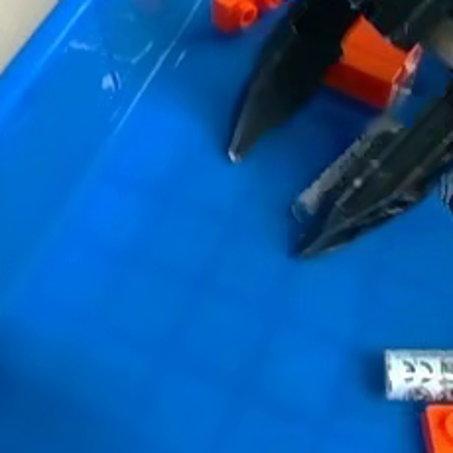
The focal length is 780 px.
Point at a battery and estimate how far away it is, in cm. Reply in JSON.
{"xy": [416, 375], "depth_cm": 19.7}
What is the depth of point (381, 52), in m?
0.258
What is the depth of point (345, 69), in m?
0.260
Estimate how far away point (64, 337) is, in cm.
22.7
